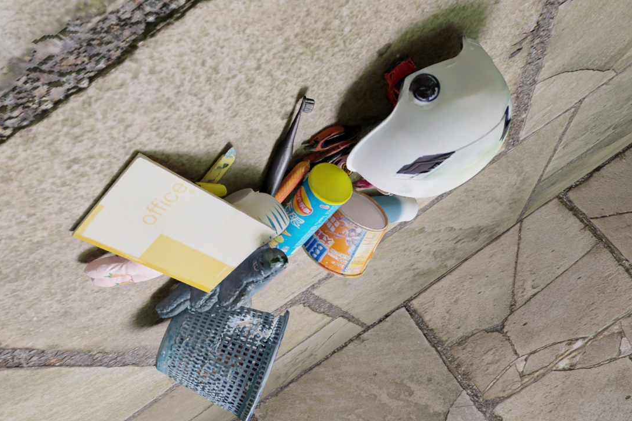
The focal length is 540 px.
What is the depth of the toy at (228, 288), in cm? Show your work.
Edges: (158, 315), (288, 258)
Actual size across the line of sight ≈ 22.6 cm
Size in the image = √((288 − 158)² + (315 − 258)²) = 142 px
Distance = focal length × actual size / size in the image = 540 × 22.6 / 142 = 85.9 cm
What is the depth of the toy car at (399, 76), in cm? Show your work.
Edges: (411, 58), (387, 97)
Actual size across the line of sight ≈ 6.7 cm
Size in the image = √((411 − 387)² + (97 − 58)²) = 46 px
Distance = focal length × actual size / size in the image = 540 × 6.7 / 46 = 78.7 cm
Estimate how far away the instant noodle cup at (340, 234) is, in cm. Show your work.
Edges: (381, 207), (323, 268)
Actual size across the line of sight ≈ 16.0 cm
Size in the image = √((381 − 323)² + (268 − 207)²) = 84 px
Distance = focal length × actual size / size in the image = 540 × 16.0 / 84 = 102.9 cm
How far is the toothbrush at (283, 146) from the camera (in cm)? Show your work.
Edges: (307, 97), (266, 193)
Actual size across the line of sight ≈ 14.7 cm
Size in the image = √((307 − 266)² + (193 − 97)²) = 104 px
Distance = focal length × actual size / size in the image = 540 × 14.7 / 104 = 76.3 cm
